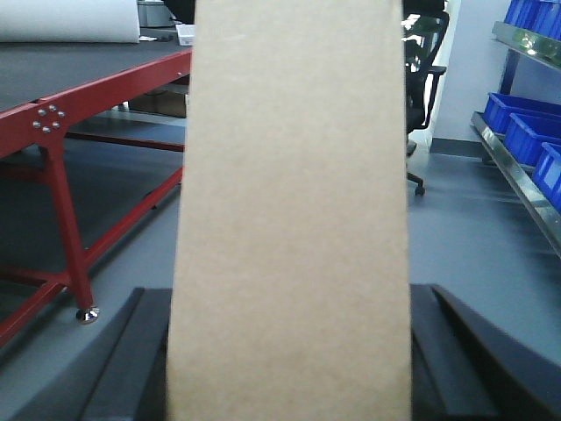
At what distance from the camera does point (298, 316) appear? Use cm.
Answer:
Looks like 8.1 centimetres.
Tell me the distance from the viewpoint to point (29, 246). Use cm.
Answer:
Close to 191.8 centimetres.
Please report the distance between the lens and point (450, 194). Use cm.
Answer:
Looks like 244.9 centimetres.
Let me know the depth of point (395, 67). Use cm.
Answer:
That's 8.8 centimetres.
Point (205, 49) is how far from point (450, 194)? Use cm.
Answer:
255.7 centimetres or so.
Which object has the greater depth, point (159, 390) or point (520, 327)?
Answer:
It would be point (520, 327).
What's the range from the camera to point (205, 49)? Use cm.
Answer:
It's 8.9 centimetres away.
